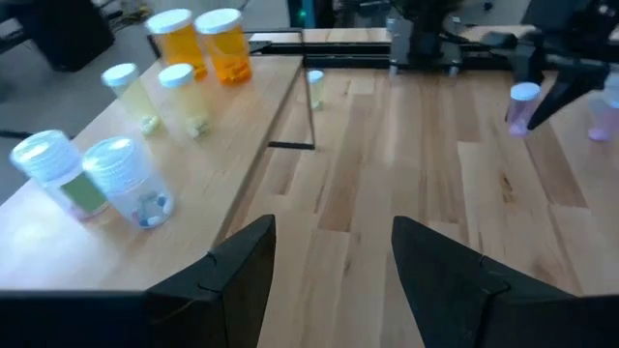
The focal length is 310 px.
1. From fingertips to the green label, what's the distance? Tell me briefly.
The fingertips are 0.202 m from the green label.
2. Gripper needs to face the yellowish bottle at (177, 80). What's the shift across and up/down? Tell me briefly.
Just 0.116 m left and 0.043 m up.
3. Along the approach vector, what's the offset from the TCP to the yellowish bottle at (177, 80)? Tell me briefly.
0.158 m from the fingertips.
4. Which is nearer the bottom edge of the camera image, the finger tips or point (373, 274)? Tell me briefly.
Point (373, 274) is nearer the bottom of the camera image than the finger tips.
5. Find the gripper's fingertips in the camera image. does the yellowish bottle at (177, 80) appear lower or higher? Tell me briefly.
In the camera image, the yellowish bottle at (177, 80) appears higher than the gripper's fingertips.
